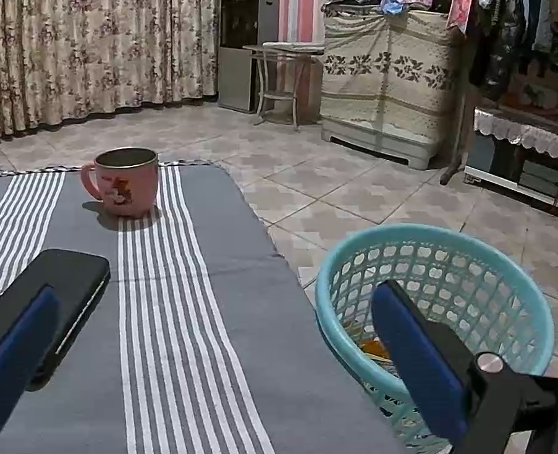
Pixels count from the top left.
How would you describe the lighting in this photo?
Fairly even indoor lighting
Please verify whether the lens is less than 100 centimetres from pixel (186, 60). Answer yes or no.
no
Between the teal basket at (435, 260) and pixel (174, 154), which is at greater depth?
pixel (174, 154)
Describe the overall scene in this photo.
A pink mug and a dark, flat rectangular object rest on a grey cloth with white stripes, and a light teal plastic basket with a lattice of holes stands to the right. Behind them is a room with a tiled floor, floral curtains, a small table, a cloth-covered piece of furniture and hanging clothes. Blue gripper fingers show at the left edge and lower right.
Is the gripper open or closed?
The gripper is open, with its two blue fingers spread wide apart.
Let me know how far beyond pixel (356, 355) pixel (151, 46) sits along the viewing direction. Round it.
225 centimetres
how far the teal basket at (435, 260) from pixel (169, 8)
Round it.
280 centimetres
